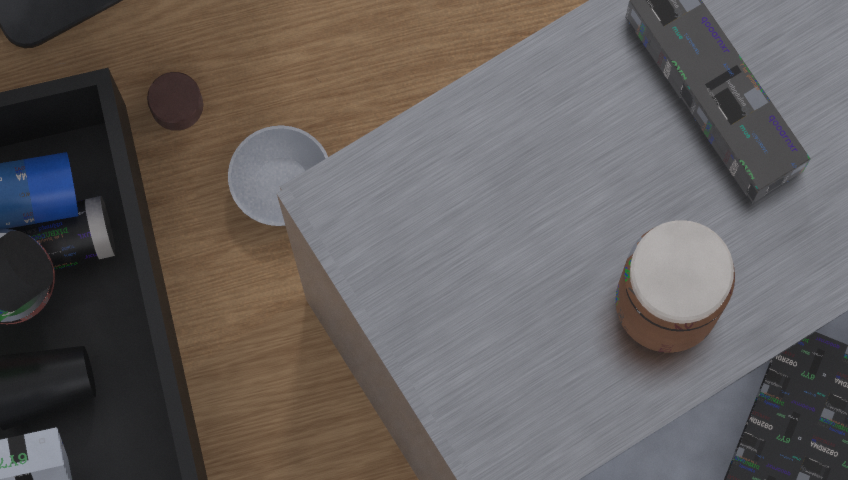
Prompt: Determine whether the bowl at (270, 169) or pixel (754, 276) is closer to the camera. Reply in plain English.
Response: Pixel (754, 276) is the nearer one.

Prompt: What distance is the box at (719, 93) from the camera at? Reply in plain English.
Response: It's about 175 cm away.

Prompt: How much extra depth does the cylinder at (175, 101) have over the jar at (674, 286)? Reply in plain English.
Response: The gap is 55 cm.

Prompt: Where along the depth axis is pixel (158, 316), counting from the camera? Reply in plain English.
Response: 204 cm.

